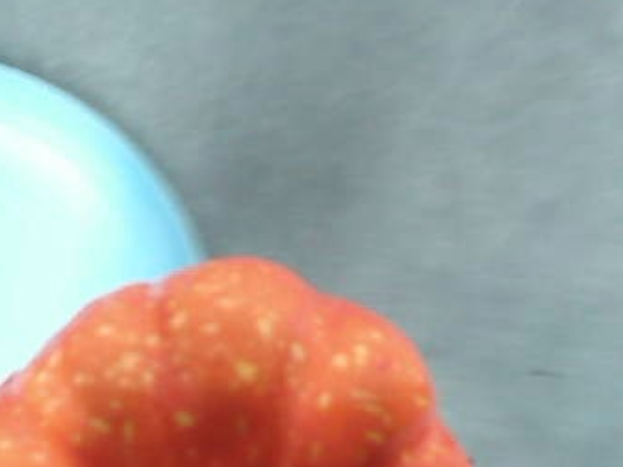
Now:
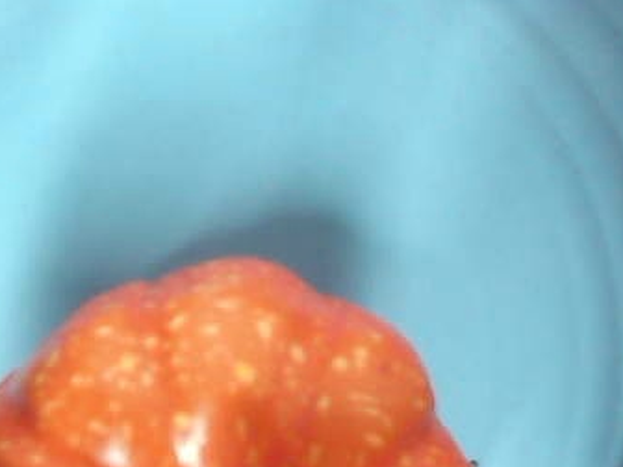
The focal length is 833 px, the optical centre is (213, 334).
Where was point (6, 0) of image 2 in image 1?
out of view
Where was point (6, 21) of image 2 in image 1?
out of view
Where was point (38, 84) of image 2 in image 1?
out of view
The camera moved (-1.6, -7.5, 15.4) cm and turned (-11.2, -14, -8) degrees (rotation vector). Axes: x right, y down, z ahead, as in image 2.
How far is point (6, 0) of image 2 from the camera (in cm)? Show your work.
Match in image 1: out of view, so can't triangulate
Estimated depth ≈ 15.1 cm
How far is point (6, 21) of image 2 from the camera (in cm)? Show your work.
Match in image 1: out of view, so can't triangulate
Estimated depth ≈ 15.3 cm
